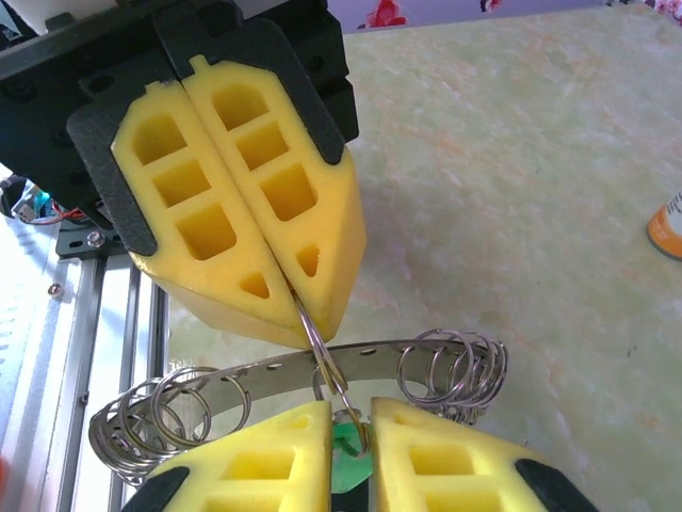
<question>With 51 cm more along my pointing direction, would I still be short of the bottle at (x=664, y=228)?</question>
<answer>No.</answer>
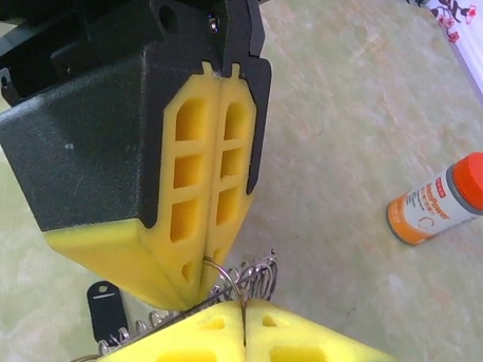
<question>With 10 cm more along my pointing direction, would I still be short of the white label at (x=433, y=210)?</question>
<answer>Yes.</answer>
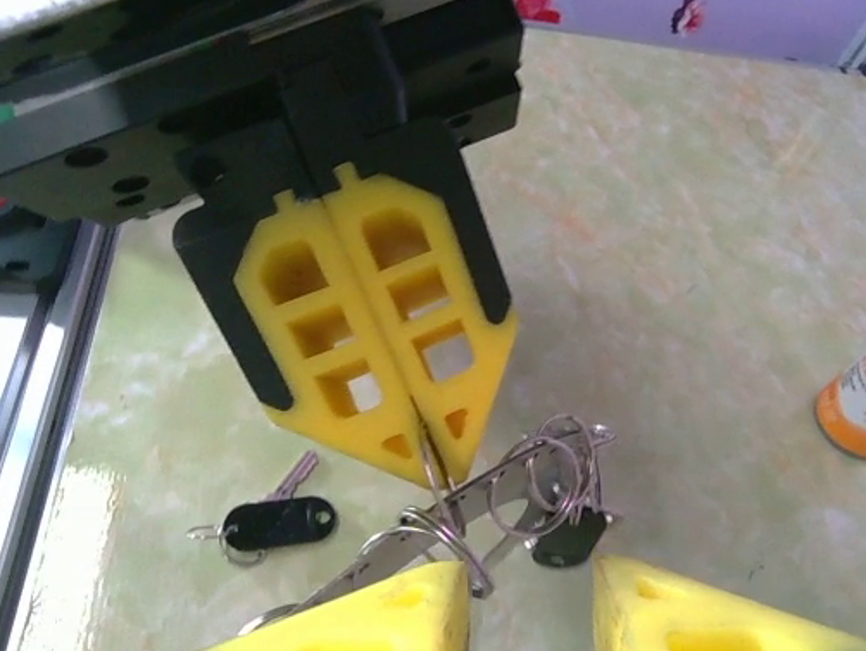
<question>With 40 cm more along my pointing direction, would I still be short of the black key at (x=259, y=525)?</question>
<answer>No.</answer>
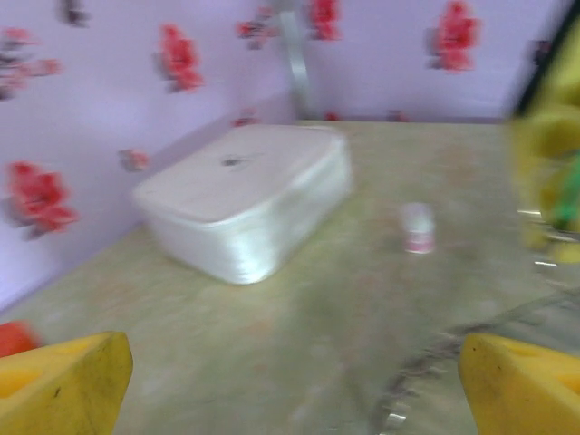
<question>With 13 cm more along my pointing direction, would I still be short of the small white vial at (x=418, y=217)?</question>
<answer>Yes.</answer>
